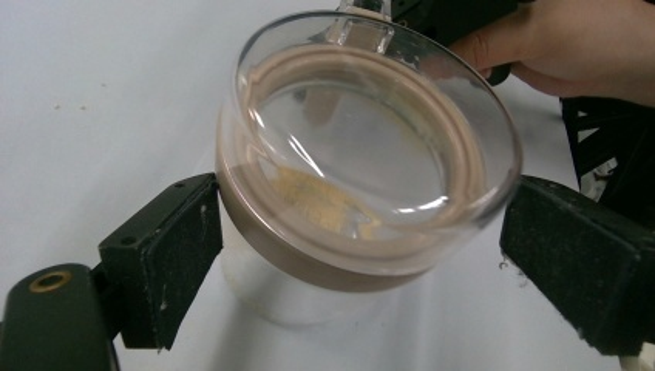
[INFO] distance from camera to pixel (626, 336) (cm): 6.8
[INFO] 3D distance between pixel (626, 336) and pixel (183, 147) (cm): 19.0
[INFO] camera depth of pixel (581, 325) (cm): 7.5
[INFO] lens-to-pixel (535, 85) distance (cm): 20.2
